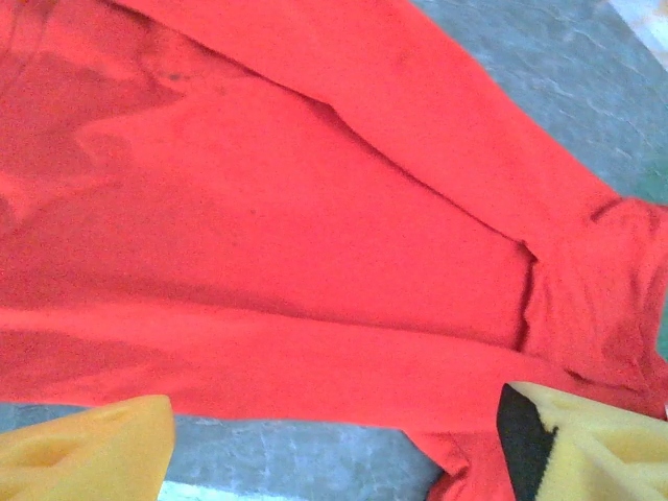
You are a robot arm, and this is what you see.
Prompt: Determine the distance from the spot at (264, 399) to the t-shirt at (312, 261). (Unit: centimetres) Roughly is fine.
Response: around 9 cm

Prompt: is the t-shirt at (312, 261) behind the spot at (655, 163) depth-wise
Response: no

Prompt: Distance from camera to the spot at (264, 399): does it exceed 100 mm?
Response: yes

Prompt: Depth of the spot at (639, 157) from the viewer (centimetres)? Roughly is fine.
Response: around 48 cm

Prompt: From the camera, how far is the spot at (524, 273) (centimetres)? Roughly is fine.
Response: around 37 cm

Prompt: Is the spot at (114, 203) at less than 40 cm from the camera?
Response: yes

